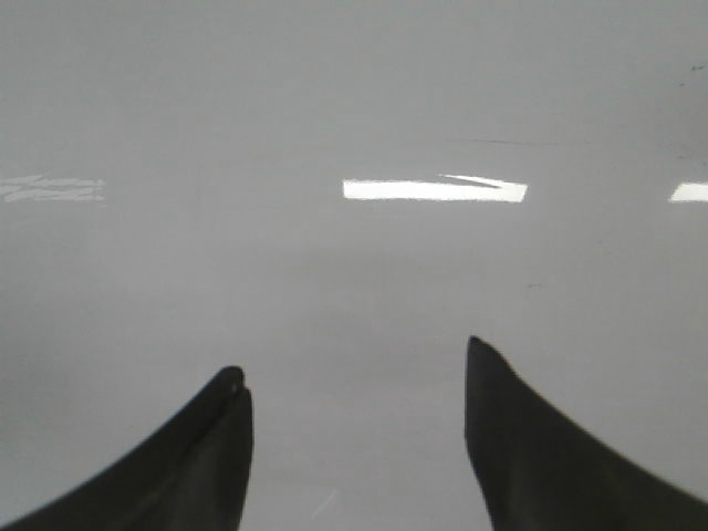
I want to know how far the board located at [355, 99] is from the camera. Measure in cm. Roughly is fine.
38 cm
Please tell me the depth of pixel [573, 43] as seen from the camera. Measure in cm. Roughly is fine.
37 cm
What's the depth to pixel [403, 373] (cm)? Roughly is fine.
39 cm
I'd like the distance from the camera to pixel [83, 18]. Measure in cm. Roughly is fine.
39 cm
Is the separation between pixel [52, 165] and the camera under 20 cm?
no
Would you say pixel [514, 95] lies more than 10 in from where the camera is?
yes
